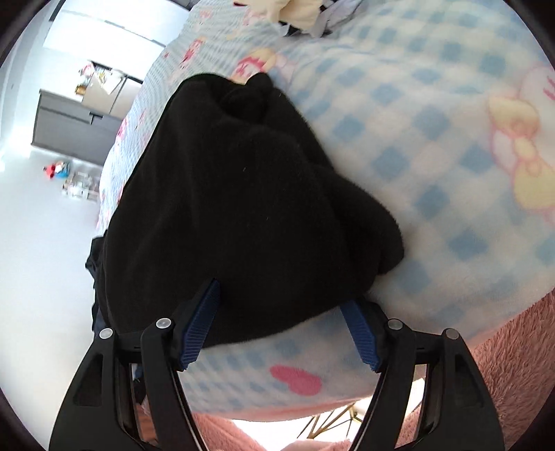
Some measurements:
Measured in 3D, the distance from the blue-checked blanket near 434,145 to the spot at 312,219 is 0.069m.
The distance from the camera to the blue-checked blanket near 434,145 is 0.072m.
Subtracting the depth of the spot at 312,219 from that of the spot at 239,113 gives 0.047m.
Comparing the spot at 449,224 with the spot at 378,260, the object at greater depth is the spot at 378,260.
